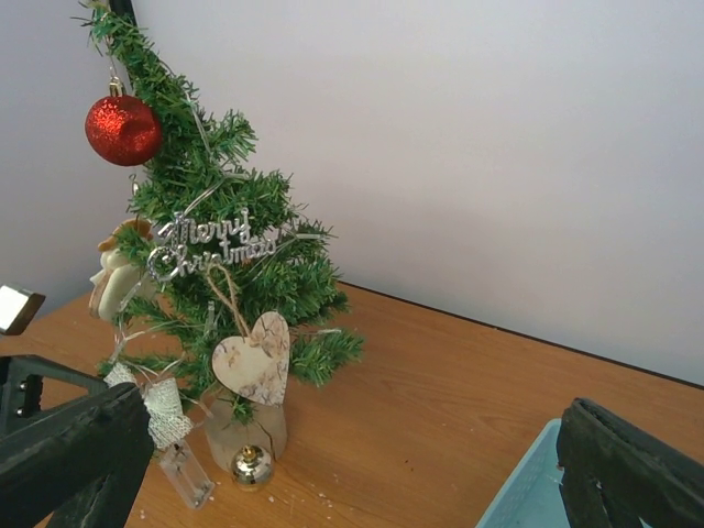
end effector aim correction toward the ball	6.3 in left, then 0.7 in up.
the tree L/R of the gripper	Left.
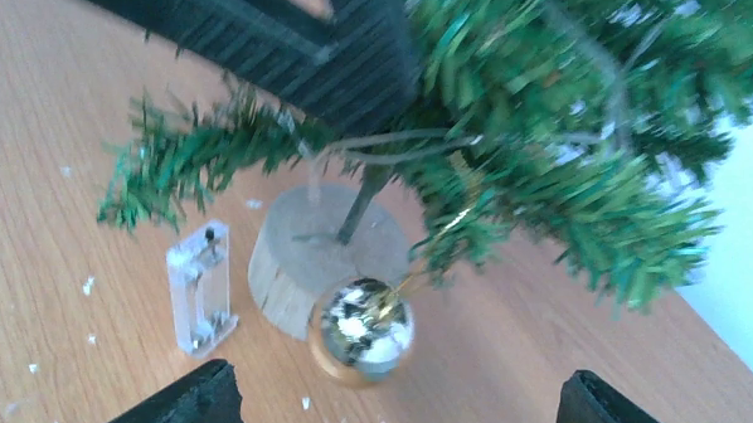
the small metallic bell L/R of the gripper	Left.
